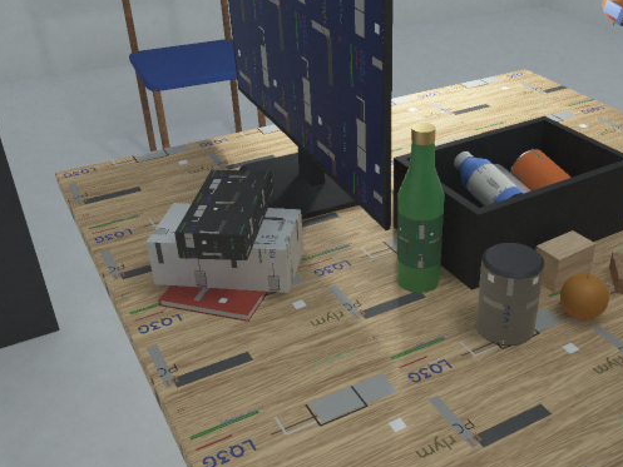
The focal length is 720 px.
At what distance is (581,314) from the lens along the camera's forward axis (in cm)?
88.9

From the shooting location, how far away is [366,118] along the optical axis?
0.948 m

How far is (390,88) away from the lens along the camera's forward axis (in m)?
0.879

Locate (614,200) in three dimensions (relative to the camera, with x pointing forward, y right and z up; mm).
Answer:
(1044, 451, 49)

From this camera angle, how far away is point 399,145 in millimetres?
1388

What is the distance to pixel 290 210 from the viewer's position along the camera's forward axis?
102.7cm

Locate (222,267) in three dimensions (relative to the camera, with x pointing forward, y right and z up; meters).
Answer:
(0.976, -0.118, -0.045)

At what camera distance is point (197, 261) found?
3.209 feet

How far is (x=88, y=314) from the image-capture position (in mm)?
2267

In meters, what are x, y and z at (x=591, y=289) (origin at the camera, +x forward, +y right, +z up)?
(0.880, 0.350, -0.071)

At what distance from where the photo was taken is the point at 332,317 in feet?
3.105

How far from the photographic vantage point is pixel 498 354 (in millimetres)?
864
